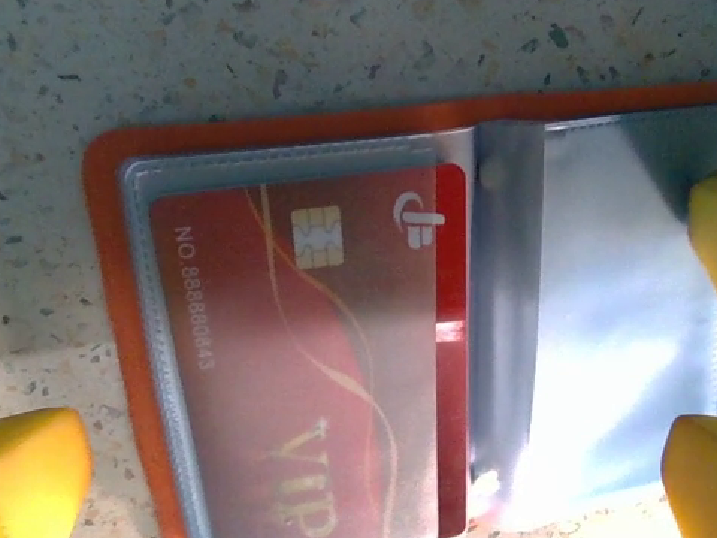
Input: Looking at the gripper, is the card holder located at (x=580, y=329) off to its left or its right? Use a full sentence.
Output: To center on the card holder located at (x=580, y=329), the arm must translate right.
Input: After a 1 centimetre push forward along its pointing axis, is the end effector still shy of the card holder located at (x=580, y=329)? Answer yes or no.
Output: Yes
